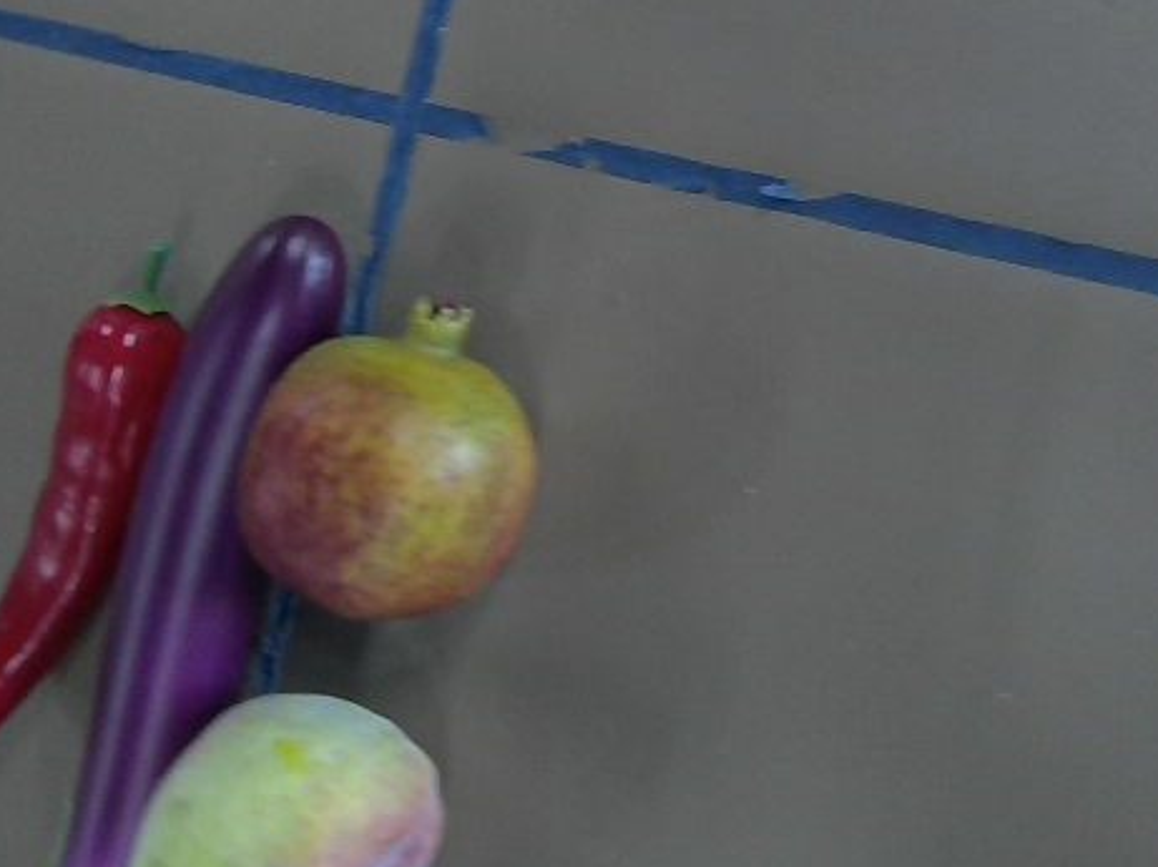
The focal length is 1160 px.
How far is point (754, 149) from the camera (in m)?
0.351
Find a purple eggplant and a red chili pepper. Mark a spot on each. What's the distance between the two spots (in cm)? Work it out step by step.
Purple eggplant: at (189, 586), depth ≈ 33.5 cm
Red chili pepper: at (126, 338), depth ≈ 34.9 cm
Offset across the image ≈ 7.6 cm
Depth offset = 34.9 - 33.5 = 1.4 cm
Straight-line distance = sqrt(offset across the image^2 + depth offset^2) = sqrt(7.6^2 + 1.4^2) = 7.7 cm
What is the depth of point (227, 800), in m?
0.298
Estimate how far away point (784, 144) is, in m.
0.349
